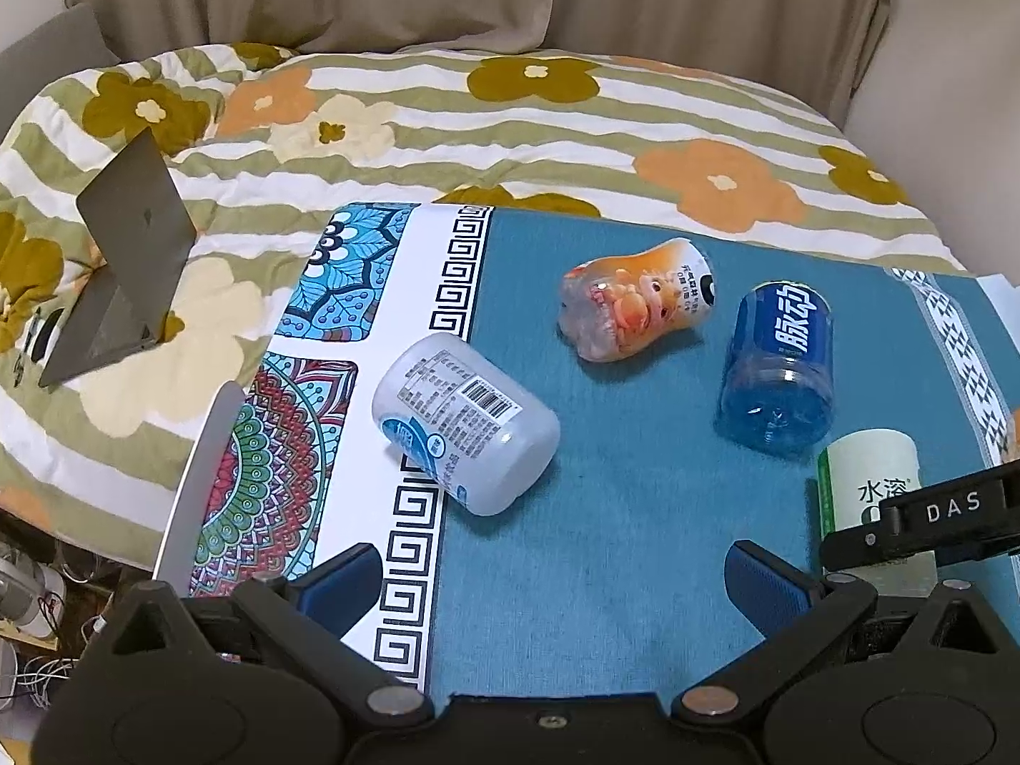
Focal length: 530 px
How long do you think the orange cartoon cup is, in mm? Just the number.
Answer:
96
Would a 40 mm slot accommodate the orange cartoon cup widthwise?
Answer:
no
